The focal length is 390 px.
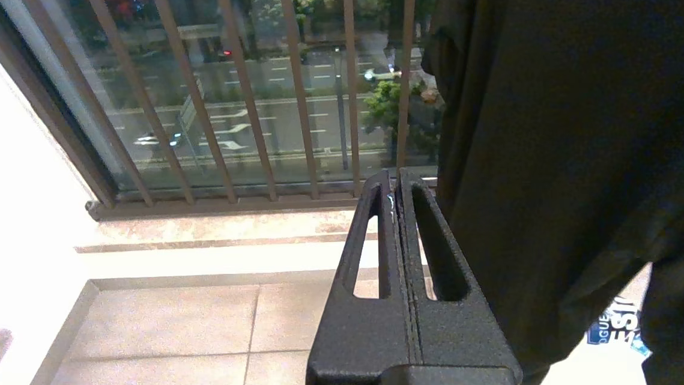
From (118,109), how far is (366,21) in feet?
2.120

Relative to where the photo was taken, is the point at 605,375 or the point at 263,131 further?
the point at 263,131

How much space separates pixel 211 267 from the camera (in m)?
1.295

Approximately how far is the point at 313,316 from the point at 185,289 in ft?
1.484

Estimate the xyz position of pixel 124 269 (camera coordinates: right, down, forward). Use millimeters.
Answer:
(-698, 248, 1293)

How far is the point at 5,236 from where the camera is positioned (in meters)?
1.009

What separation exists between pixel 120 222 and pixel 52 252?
0.603ft

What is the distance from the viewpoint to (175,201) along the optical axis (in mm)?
1207

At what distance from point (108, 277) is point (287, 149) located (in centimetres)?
76.5

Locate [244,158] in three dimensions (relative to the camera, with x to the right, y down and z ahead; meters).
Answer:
(-0.267, -0.095, 1.105)

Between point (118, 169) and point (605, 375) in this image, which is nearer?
point (605, 375)

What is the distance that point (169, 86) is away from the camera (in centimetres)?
94.7

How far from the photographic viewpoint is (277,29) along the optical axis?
84.7 cm

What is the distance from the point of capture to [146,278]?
1.314m

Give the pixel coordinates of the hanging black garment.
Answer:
(581, 158)

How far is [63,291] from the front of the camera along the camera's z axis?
120.4 cm

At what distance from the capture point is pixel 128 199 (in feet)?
4.033

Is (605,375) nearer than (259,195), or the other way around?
(605,375)
